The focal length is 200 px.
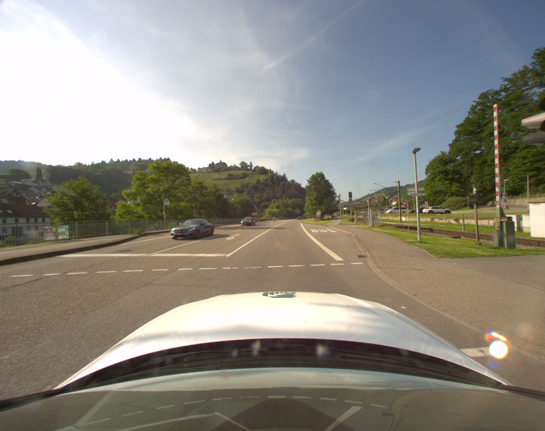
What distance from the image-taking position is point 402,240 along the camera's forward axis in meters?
10.7

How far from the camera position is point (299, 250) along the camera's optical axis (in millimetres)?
9124

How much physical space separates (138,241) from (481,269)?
1680 centimetres

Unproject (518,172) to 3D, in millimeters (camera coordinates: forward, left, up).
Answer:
(41070, -48697, 8311)

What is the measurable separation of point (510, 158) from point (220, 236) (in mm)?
70426

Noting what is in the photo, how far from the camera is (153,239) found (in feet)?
49.0

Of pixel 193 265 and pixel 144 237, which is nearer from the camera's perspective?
pixel 193 265

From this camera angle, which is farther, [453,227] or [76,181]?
[453,227]

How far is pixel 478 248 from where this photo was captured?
8926 mm

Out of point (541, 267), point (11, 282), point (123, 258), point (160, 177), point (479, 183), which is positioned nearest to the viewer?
point (11, 282)

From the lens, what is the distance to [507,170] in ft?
159

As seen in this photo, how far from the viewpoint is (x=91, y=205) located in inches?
814

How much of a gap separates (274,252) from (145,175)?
95.6 ft

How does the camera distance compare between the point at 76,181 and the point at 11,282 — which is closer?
the point at 11,282

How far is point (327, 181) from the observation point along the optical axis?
63587mm

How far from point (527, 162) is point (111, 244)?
65780 mm

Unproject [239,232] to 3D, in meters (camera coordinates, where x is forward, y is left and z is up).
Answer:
(20.69, 3.75, -1.80)

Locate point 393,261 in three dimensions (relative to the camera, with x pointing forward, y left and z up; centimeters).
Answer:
(661, -378, -149)

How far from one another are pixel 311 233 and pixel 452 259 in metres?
11.6

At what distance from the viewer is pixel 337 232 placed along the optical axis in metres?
19.5

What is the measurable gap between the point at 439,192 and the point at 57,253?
7761 cm

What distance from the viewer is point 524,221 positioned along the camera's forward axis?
16330 mm

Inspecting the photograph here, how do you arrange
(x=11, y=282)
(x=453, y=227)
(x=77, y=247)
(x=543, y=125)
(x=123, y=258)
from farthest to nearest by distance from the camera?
(x=453, y=227) → (x=77, y=247) → (x=123, y=258) → (x=11, y=282) → (x=543, y=125)
